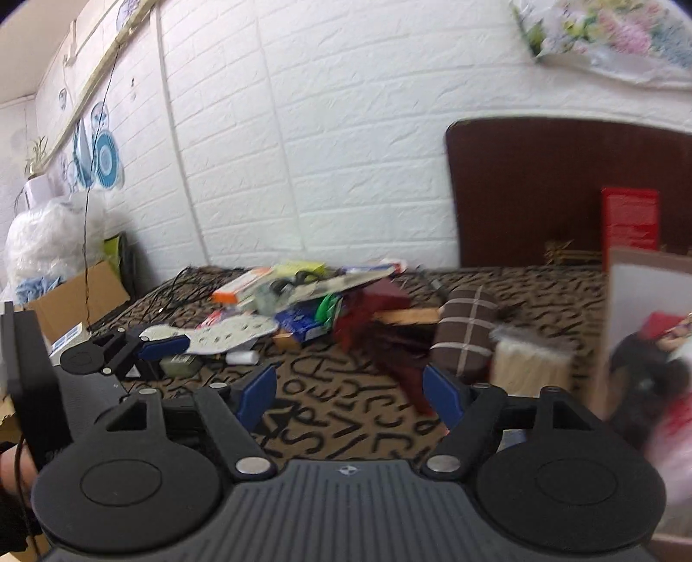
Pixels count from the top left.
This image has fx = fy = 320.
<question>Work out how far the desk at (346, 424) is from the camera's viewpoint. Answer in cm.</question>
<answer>25.2 centimeters</answer>
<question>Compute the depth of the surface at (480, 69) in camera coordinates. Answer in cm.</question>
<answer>35.7 centimeters</answer>
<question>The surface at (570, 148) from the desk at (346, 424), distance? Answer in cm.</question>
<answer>46.1 centimeters</answer>
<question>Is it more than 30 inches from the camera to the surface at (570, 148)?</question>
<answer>no</answer>
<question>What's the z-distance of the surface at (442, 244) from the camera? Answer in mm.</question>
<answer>513 millimeters</answer>
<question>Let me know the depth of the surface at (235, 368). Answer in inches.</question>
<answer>13.8 inches</answer>
